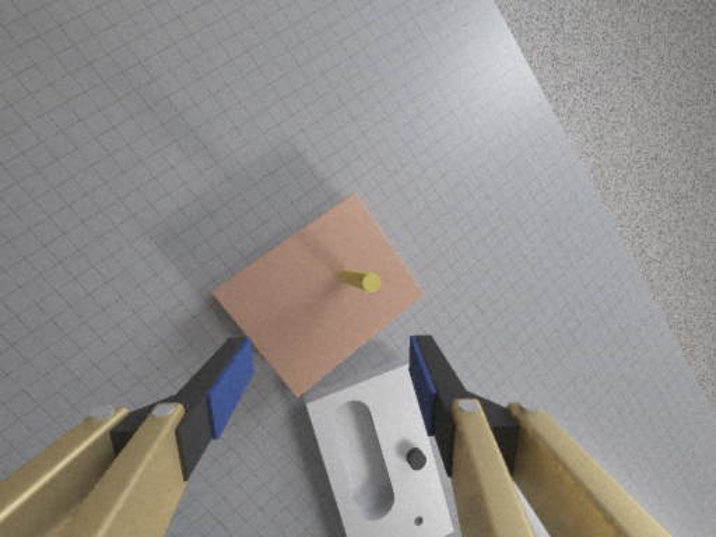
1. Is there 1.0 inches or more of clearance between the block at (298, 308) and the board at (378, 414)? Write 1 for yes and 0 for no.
0
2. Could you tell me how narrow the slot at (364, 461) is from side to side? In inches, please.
Approximately 1.1 inches
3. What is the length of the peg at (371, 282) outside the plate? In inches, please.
Approximately 2.2 inches
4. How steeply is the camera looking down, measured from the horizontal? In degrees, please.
Approximately 76°
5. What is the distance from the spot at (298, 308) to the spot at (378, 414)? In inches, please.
Approximately 3.8 inches
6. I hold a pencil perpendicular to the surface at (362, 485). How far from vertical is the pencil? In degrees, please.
Approximately 0°
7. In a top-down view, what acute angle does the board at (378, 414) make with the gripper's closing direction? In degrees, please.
Approximately 75°
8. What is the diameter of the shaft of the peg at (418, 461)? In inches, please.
Approximately 0.5 inches
